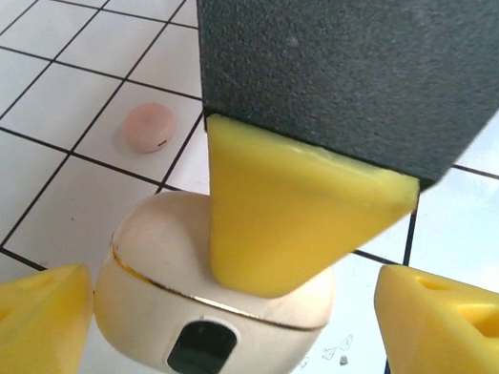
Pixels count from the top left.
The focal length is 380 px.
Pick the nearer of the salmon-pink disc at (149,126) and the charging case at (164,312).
charging case

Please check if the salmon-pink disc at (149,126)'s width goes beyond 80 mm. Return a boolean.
False

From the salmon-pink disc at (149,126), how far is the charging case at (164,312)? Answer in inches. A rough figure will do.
11

